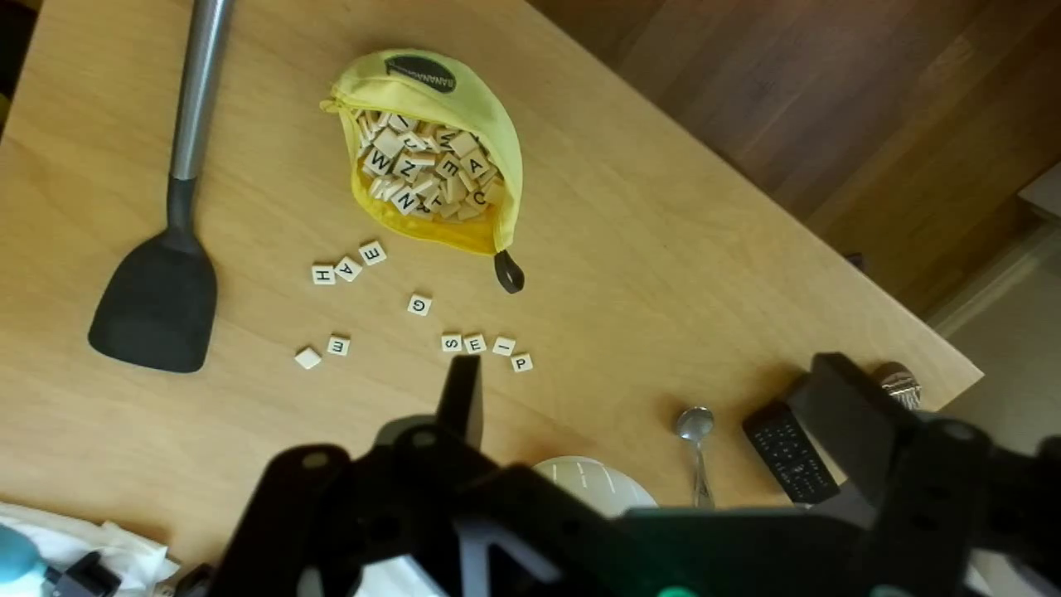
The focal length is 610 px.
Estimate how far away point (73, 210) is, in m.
0.512
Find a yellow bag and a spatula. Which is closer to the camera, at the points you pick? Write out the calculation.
Yellow bag: at (487, 113), depth ≈ 45.4 cm
Spatula: at (155, 303), depth ≈ 53.1 cm
Comparison: 45.4 < 53.1
Closer: yellow bag
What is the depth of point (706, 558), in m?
0.087
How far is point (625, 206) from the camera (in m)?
0.540
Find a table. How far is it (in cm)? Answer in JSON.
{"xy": [663, 274], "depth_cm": 57.8}
